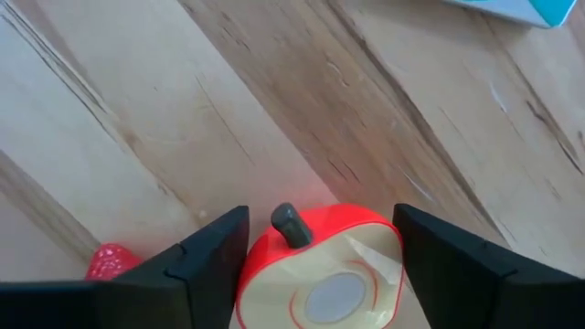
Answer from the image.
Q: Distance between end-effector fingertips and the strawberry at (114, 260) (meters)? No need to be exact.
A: 0.09 meters
